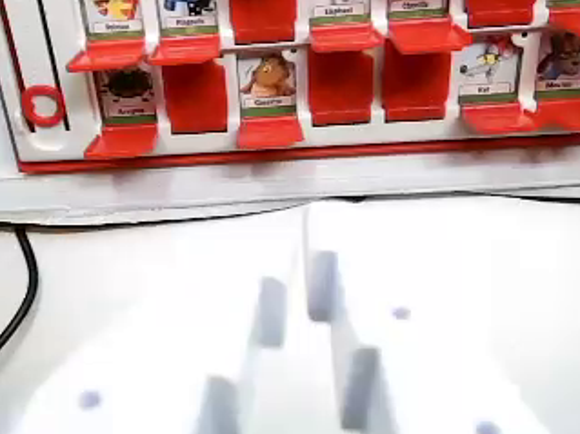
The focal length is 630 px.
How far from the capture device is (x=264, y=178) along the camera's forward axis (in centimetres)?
29.4

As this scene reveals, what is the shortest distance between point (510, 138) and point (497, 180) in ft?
0.065

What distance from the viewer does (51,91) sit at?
0.879 feet

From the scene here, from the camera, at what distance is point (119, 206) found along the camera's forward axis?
0.962 feet

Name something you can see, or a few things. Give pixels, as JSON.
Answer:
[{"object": "red ring slider", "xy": [40, 102]}, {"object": "black cable", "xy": [31, 280]}]

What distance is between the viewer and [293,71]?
0.277 m

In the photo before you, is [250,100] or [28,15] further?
[250,100]

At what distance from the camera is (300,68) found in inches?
10.65

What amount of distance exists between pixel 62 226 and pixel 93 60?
93mm

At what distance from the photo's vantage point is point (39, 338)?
28.5 centimetres

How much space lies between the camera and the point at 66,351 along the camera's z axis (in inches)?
11.19

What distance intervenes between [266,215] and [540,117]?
12.8 centimetres

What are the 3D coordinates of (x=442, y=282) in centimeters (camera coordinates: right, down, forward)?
(6.8, 2.9, 29.5)

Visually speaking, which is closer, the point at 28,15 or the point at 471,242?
the point at 28,15

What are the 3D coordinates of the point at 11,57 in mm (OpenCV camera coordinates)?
(-122, -70, 263)

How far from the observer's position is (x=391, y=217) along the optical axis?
301 mm

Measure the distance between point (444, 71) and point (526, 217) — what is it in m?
0.081
